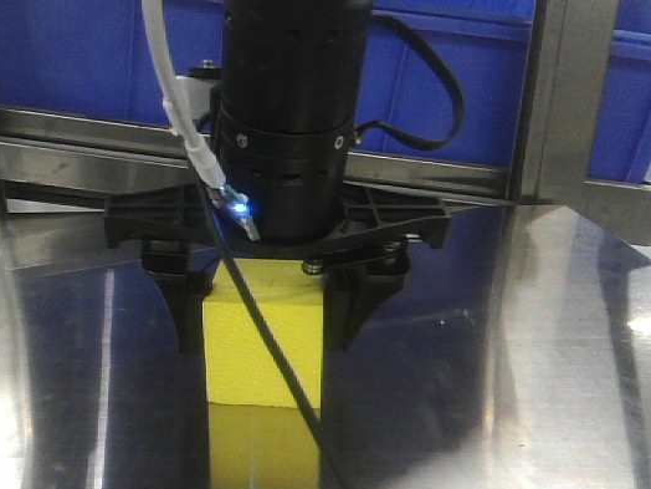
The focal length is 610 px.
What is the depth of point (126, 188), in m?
0.656
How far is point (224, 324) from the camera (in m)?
0.306
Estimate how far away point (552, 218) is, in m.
0.658
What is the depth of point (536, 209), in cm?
65.8
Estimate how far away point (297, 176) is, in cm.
24.8
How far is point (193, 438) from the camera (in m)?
0.352
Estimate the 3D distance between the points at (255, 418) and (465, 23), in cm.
55.2
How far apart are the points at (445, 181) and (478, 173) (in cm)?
4.3
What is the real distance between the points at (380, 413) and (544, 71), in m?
0.469
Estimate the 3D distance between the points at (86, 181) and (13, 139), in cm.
10.4
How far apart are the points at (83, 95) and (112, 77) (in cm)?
4.1
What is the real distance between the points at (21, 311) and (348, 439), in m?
0.516
